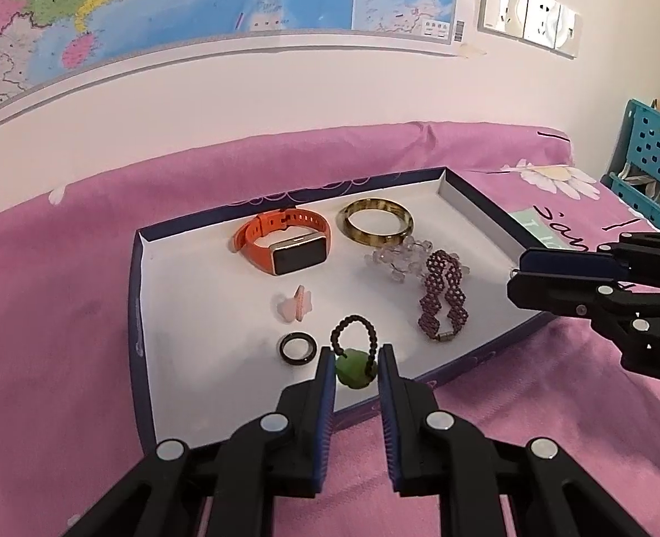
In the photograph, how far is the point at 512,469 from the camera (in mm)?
62

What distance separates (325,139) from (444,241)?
17.4 centimetres

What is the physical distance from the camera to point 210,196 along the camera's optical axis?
0.335 meters

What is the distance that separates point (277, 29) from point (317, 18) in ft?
0.139

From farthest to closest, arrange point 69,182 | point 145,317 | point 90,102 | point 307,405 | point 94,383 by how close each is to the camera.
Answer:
1. point 69,182
2. point 90,102
3. point 145,317
4. point 94,383
5. point 307,405

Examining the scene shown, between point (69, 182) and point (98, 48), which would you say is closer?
point (98, 48)

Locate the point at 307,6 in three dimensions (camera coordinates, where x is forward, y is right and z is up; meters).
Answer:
(0.266, -0.028, 0.258)

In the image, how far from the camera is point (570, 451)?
0.473 ft

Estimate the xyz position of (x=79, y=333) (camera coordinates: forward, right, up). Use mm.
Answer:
(201, -187, -47)

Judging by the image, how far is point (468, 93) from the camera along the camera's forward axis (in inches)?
15.63

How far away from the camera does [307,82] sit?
0.322 metres

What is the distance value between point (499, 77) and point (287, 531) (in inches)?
21.60

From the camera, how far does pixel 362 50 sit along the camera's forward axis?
318mm

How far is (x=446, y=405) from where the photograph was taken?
6.92 inches

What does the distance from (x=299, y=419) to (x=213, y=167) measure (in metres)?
0.300

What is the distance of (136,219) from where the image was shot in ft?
1.027

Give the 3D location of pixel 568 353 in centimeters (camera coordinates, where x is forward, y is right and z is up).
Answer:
(19.7, 17.0, -6.1)

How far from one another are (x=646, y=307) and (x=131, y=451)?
25.4 cm

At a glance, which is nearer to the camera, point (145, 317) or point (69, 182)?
point (145, 317)

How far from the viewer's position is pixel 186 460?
0.215 feet

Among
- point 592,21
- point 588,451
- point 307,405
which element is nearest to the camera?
point 307,405

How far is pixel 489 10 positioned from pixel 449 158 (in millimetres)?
220

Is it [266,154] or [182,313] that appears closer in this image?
[182,313]
